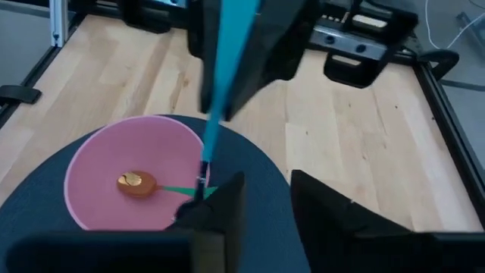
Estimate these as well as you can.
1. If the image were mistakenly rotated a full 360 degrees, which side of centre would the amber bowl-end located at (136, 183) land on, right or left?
Left.
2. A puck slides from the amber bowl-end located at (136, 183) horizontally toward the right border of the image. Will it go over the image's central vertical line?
Yes.
